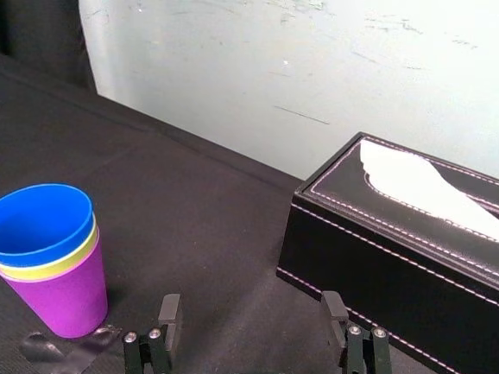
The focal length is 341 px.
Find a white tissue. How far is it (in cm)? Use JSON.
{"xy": [434, 187], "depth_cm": 23.5}
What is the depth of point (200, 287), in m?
0.294
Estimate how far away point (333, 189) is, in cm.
24.9
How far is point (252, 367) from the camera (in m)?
0.243
